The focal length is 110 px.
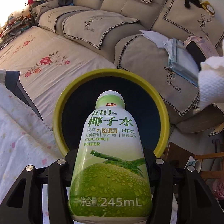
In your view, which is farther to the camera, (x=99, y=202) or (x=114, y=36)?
(x=114, y=36)

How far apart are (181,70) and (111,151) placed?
0.687 metres

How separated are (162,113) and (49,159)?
0.229m

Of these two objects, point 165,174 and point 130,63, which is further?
point 130,63

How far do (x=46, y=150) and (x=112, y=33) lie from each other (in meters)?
0.845

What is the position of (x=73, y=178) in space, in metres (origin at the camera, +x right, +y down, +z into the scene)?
(-0.026, 0.045, 0.062)

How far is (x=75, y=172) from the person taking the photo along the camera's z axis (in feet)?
0.212

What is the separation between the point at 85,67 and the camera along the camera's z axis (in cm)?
83.9

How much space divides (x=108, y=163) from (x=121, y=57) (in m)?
0.770

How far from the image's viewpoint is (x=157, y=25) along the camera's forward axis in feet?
2.616

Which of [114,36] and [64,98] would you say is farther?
[114,36]

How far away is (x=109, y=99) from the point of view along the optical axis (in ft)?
0.395

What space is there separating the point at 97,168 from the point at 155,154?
16.2cm

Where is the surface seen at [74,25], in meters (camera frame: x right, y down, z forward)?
(-0.340, -0.815, 0.758)

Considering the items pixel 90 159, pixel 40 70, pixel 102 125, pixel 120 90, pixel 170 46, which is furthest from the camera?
pixel 40 70

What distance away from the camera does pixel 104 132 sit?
0.277 ft

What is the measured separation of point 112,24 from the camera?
687 millimetres

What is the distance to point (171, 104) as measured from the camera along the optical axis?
67.1cm

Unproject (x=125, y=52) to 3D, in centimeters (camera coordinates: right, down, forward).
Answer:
(9.3, -40.4, 67.0)

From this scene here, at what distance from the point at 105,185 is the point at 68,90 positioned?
0.653ft

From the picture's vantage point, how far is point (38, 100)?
687 mm

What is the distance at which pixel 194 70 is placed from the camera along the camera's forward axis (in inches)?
20.80

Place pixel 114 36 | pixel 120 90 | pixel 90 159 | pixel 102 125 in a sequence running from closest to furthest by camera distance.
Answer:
1. pixel 90 159
2. pixel 102 125
3. pixel 120 90
4. pixel 114 36
